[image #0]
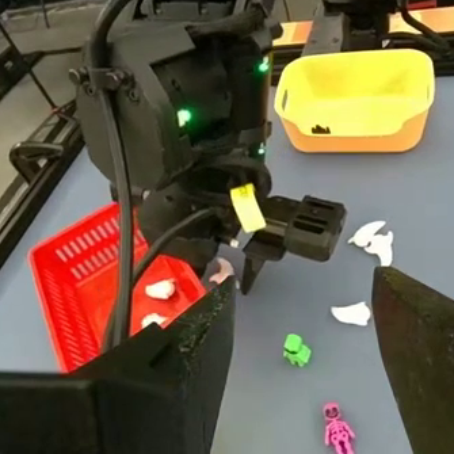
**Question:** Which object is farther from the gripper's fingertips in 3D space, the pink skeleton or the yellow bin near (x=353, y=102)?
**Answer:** The yellow bin.

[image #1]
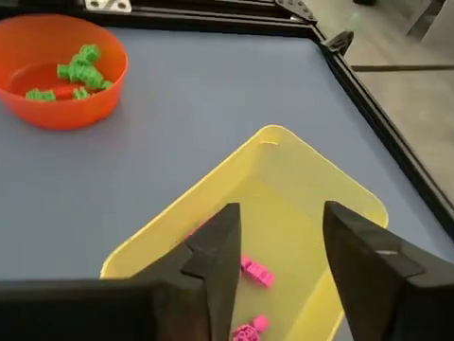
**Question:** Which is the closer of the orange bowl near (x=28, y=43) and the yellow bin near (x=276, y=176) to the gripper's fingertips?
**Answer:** The yellow bin.

